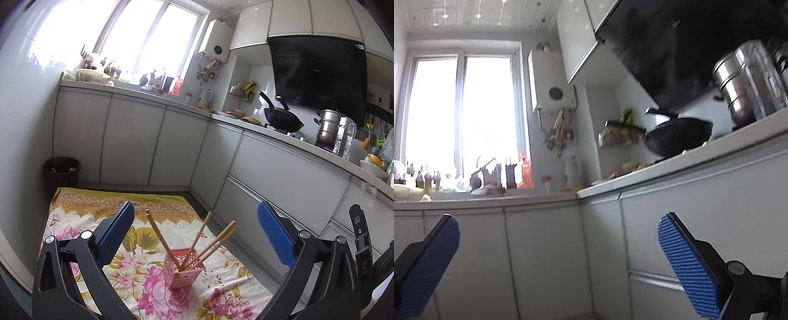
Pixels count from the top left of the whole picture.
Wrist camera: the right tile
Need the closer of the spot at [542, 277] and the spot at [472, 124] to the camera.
spot at [542, 277]
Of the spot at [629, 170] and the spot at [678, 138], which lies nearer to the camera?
spot at [678, 138]
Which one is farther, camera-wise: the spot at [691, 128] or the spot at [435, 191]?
spot at [435, 191]
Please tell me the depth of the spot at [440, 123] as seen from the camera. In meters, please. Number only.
1.70
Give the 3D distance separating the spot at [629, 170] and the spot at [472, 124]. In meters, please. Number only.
1.26
